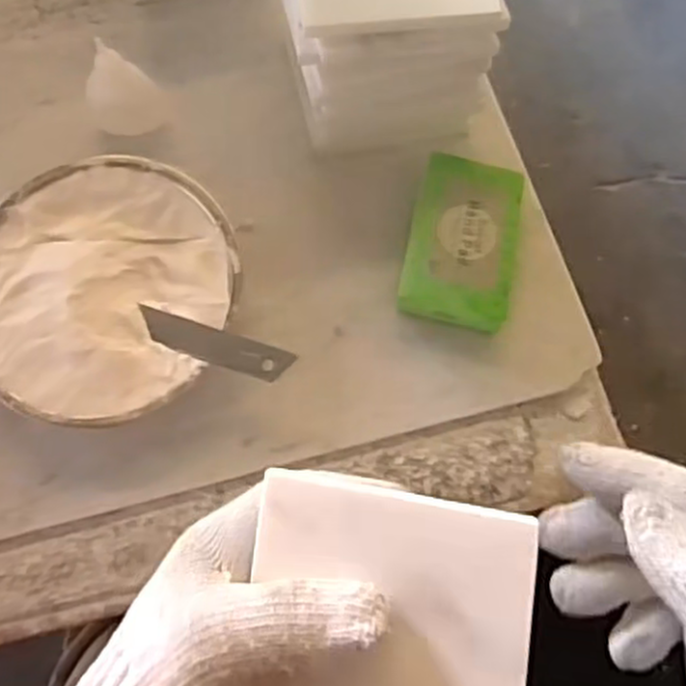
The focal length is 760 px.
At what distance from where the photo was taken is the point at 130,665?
285 millimetres

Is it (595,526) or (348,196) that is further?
(348,196)

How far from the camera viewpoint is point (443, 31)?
0.367 metres

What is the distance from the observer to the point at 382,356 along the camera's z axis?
45.6 centimetres

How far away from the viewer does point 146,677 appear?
280mm

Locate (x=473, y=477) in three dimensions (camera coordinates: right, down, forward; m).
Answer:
(0.070, 0.070, 0.448)

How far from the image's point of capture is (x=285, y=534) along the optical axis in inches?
11.94

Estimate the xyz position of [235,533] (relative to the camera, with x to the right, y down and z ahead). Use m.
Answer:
(-0.042, 0.071, 0.309)

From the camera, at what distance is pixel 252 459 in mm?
432

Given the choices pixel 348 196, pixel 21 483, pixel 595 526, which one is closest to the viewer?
pixel 595 526

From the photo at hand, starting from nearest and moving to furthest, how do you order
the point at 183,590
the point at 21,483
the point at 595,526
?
the point at 183,590, the point at 595,526, the point at 21,483

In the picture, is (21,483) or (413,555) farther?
(21,483)

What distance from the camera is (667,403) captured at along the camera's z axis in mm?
1558

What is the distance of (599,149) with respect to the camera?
150.6cm

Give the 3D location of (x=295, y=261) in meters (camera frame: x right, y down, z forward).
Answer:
(-0.029, -0.050, 0.462)

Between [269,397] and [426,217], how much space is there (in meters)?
0.137

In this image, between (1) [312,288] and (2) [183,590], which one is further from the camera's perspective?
(1) [312,288]

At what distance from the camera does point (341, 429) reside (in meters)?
0.447

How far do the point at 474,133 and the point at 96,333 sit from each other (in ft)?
0.862

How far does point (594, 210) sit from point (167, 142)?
1237mm

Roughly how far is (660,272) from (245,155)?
1132 mm

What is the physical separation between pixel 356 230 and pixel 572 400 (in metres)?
0.160

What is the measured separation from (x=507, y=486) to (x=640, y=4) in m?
1.386
